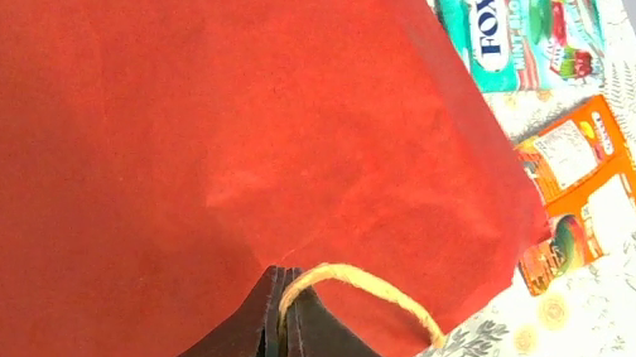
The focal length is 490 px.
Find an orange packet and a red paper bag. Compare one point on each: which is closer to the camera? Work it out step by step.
Orange packet: pixel (578, 162), depth ≈ 44.1 cm
Red paper bag: pixel (155, 102), depth ≈ 19.9 cm
Depths: 19.9 < 44.1
Closer to the camera: red paper bag
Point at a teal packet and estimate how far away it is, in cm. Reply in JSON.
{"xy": [520, 17], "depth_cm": 44.2}
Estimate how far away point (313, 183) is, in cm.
19.9
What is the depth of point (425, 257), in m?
0.193
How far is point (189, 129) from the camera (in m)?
0.198
